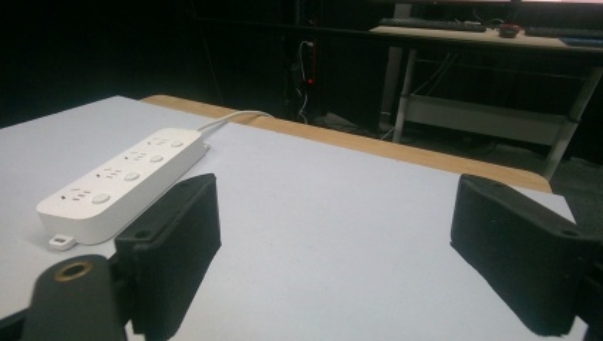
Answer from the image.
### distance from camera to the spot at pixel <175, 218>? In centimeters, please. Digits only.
7.0

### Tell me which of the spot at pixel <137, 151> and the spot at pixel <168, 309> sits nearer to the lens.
spot at pixel <168, 309>

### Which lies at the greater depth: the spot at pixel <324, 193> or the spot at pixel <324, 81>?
spot at pixel <324, 81>

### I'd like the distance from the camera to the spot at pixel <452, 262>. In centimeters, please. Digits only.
27.5

